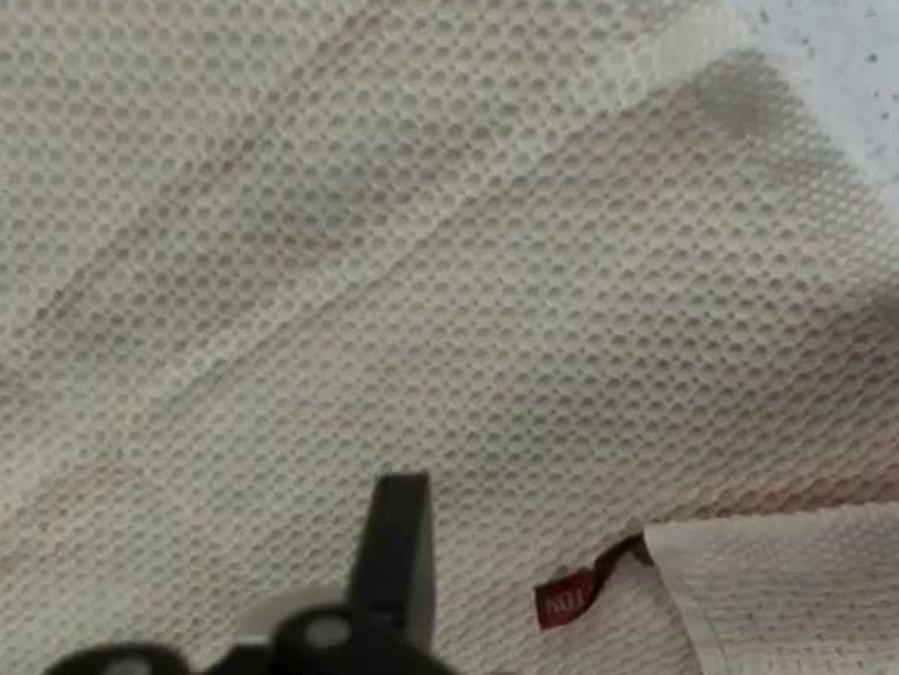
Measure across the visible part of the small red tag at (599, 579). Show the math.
Physical span ≈ 3.5 cm
Endpoints: (536, 615), (649, 551)
Span in pixels = √((649 − 536)² + (615 − 551)²) = 130 px
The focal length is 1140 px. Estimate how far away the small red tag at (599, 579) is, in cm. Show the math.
Distance from the camera = focal length × physical span / span in pixels = 1140 × 3.5 / 130 = 30.7 cm
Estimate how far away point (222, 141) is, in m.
0.269
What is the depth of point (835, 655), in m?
0.296
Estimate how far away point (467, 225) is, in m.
0.274
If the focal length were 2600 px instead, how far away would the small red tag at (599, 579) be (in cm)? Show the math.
Distance from the camera = focal length × physical span / span in pixels = 2600 × 3.5 / 130 = 70.0 cm
